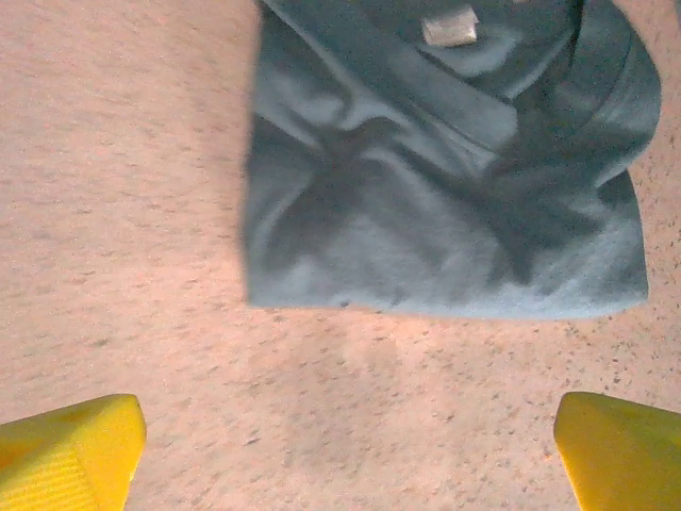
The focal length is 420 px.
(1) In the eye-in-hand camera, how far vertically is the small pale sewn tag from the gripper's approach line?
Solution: Up: 85 millimetres.
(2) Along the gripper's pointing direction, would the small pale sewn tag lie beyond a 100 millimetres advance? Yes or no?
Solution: Yes.
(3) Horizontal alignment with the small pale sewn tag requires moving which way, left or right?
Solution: Right.
